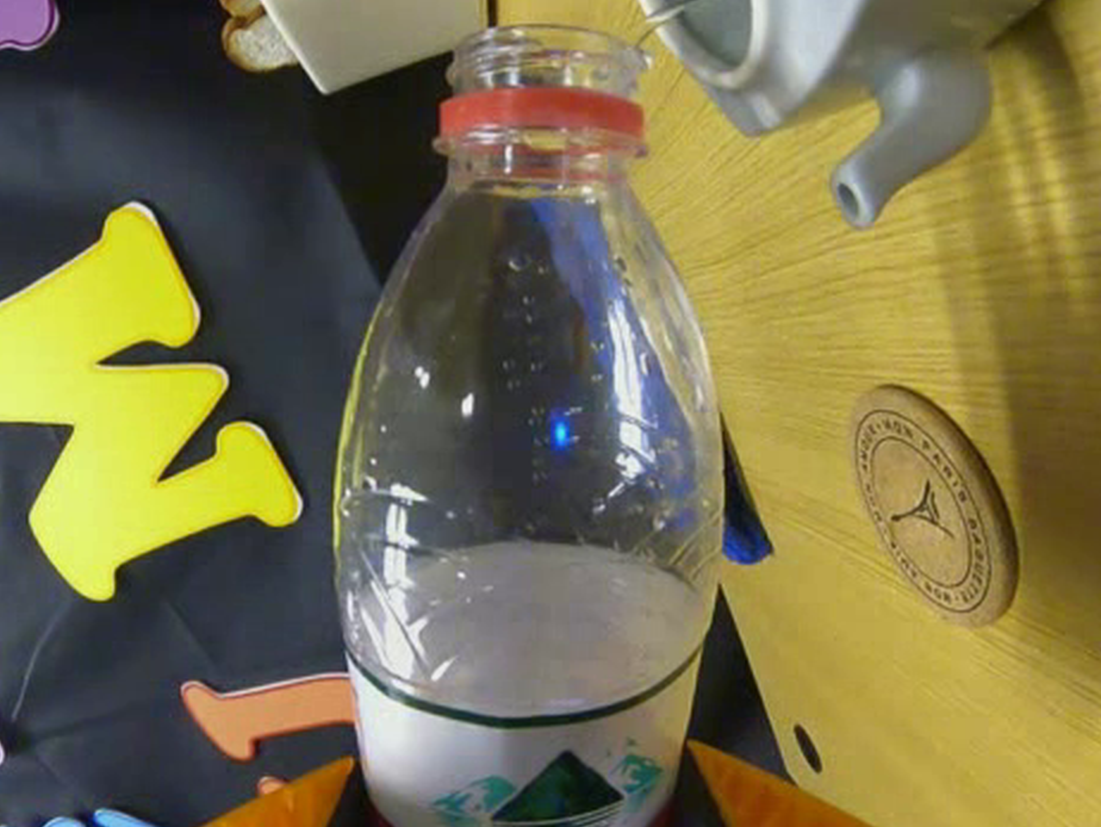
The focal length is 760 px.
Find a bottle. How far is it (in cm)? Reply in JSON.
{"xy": [525, 542], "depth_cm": 9.0}
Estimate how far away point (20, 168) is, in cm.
49.9
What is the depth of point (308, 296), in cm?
53.5
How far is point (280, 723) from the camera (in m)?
0.636
